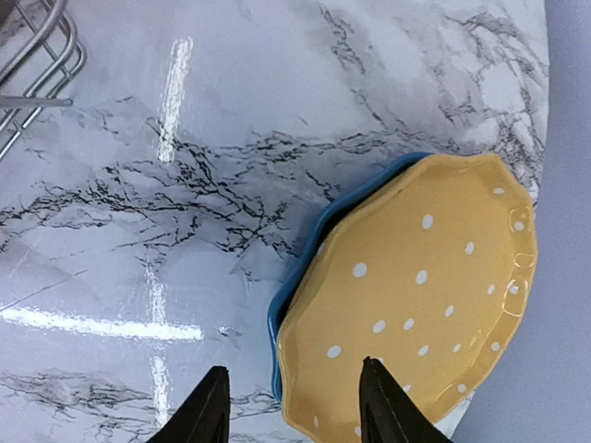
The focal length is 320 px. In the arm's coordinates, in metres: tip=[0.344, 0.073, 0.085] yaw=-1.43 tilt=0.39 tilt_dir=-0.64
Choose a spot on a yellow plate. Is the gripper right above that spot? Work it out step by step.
Yellow plate: pixel (417, 283)
Spot straight below the gripper: (250, 294)
Error right in the picture ≈ 0.087 m
Error up in the picture ≈ 0.003 m
Picture right, in the arm's axes = (cos(yaw), sin(yaw)) = (cos(-1.43), sin(-1.43)) = (0.140, -0.990)
Picture up, in the arm's axes = (-sin(yaw), cos(yaw)) = (0.990, 0.140)
Move = error right * picture right + error up * picture up = 0.087 * (0.140, -0.990) + 0.003 * (0.990, 0.140) = (0.015, -0.086) m
Target = tip + move = (0.344, 0.073) + (0.015, -0.086) = (0.359, -0.013) m
Distance to move = sqrt(0.015^2 + (-0.086)^2) = 0.087 m
Lined up (within 0.02 m)? 0.087 >= 0.02, so no
